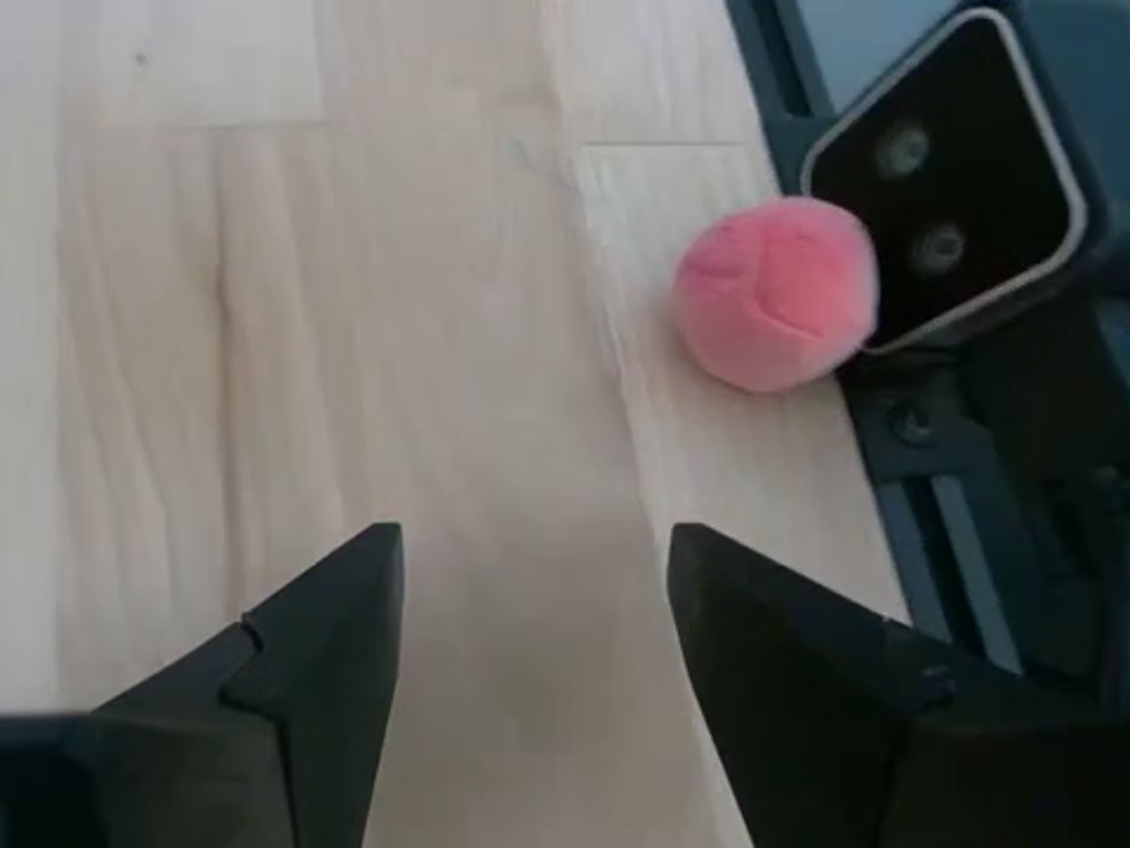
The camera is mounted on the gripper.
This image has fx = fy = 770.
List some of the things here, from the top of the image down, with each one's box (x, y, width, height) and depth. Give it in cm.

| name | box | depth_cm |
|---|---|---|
| black sensor device | [800, 9, 288, 344] | 11.4 |
| pink pom-pom ball | [673, 198, 205, 195] | 11.9 |

